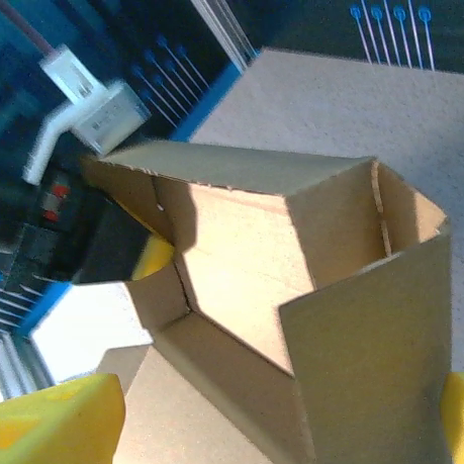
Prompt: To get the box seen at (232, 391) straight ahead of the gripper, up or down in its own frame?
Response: Move the gripper down.

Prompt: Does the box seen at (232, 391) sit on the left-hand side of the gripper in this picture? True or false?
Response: true

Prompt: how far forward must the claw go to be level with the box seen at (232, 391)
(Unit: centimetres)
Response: That'd be 10 centimetres.

